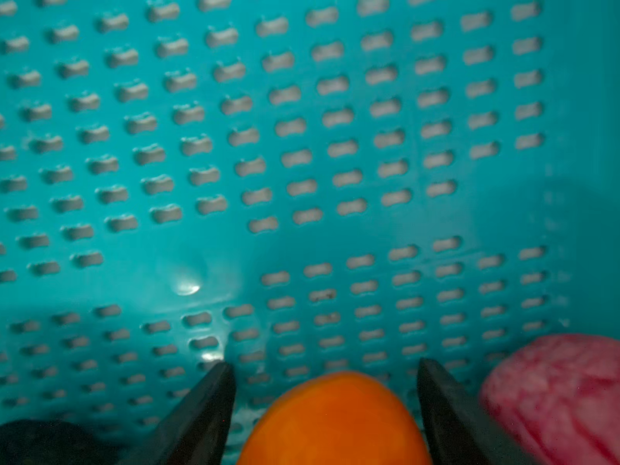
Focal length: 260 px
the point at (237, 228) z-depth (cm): 8.8
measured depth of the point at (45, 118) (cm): 8.4
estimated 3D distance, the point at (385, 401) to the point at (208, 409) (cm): 5.2
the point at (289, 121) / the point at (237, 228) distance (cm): 3.7
